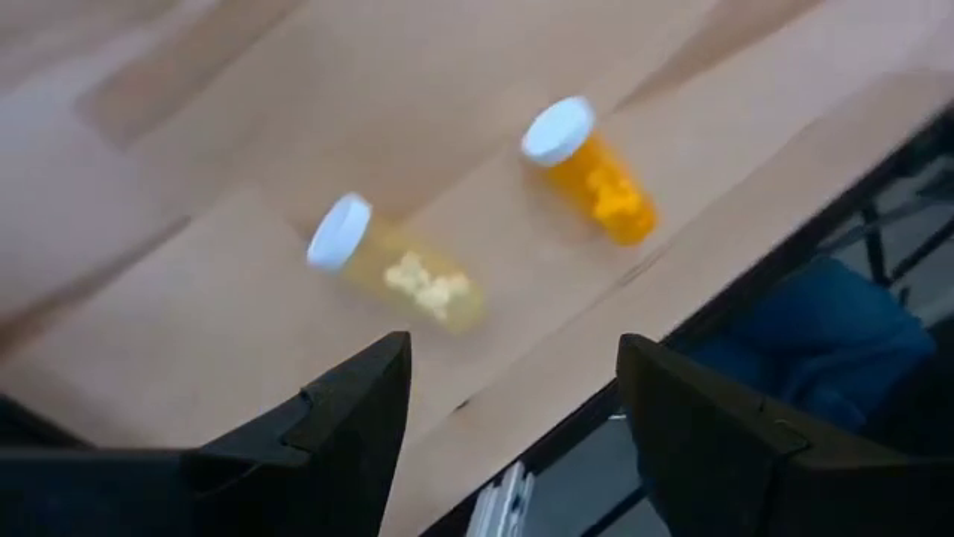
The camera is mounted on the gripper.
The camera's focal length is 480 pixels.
(1) In standard image coordinates, where y grows downward, which of the orange bottle at (592, 170) or the yellow bottle at (397, 276) has the smaller y value?
1: the yellow bottle
2: the orange bottle
Solution: 2: the orange bottle
(2) If a cloth is pulled across the picture starting from the right edge, which gets covered first: the yellow bottle at (397, 276) or the orange bottle at (592, 170)?
1: the yellow bottle
2: the orange bottle
Solution: 2: the orange bottle
